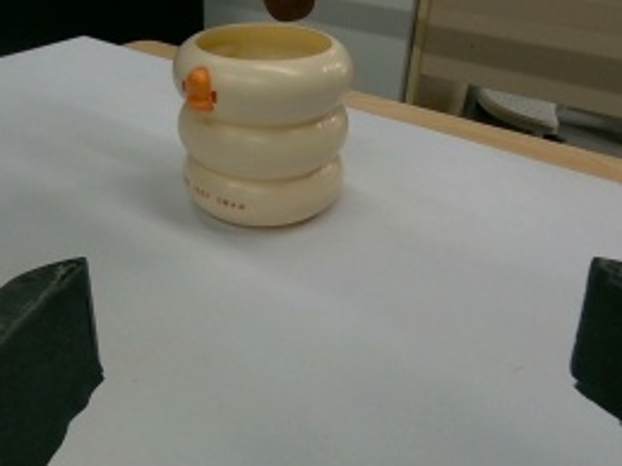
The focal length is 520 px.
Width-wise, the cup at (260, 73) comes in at 10cm.
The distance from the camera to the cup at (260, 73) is 26cm.
